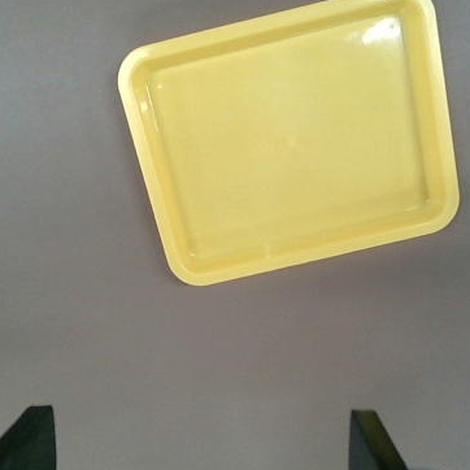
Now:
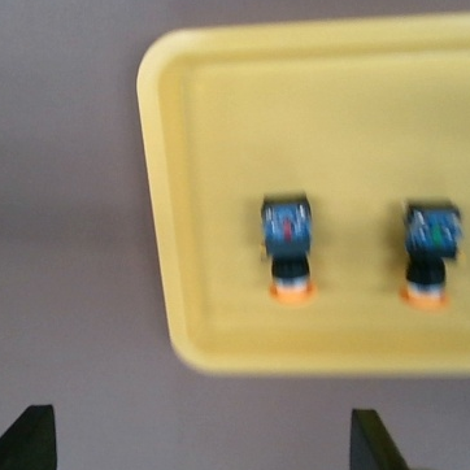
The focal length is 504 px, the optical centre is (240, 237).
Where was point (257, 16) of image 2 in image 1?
[186, 33]
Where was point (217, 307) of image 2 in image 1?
[198, 241]
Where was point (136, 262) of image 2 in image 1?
[135, 218]
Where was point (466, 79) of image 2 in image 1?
[324, 48]
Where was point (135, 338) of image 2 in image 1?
[143, 279]
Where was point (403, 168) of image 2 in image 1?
[300, 113]
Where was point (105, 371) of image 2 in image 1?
[124, 314]
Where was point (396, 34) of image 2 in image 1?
[271, 25]
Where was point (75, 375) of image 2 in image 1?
[102, 322]
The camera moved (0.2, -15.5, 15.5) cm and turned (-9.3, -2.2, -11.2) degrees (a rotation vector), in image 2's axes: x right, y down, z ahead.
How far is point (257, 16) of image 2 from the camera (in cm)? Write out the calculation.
Match in image 1: (186, 33)
Lens distortion: small
Corrected for the turn = (186, 33) rotated by (9.3, 2.2, 11.2) degrees = (254, -74)
Shift in y = -74 − 16 = -90 px
Pixels from centre = -74 − 237 = -311 px
Depth = (focal length × move down − pixels from centre × move ahead) / shift = (504 × (-15.5) − (-311) × 15.5) / (-90) = (-7812 − (-4820.5)) / (-90) = -2991.5 / (-90) = 33.2 cm
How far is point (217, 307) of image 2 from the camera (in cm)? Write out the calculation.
Match in image 1: (198, 241)
Lens distortion: small
Corrected for the turn = (198, 241) rotated by (9.3, 2.2, 11.2) degrees = (225, 153)
Shift in y = 153 − 307 = -154 px
Pixels from centre = 153 − 237 = -84 px
Depth = (focal length × move down − pixels from centre × move ahead) / shift = (504 × (-15.5) − (-84) × 15.5) / (-154) = (-7812 − (-1302)) / (-154) = -6510 / (-154) = 42.3 cm
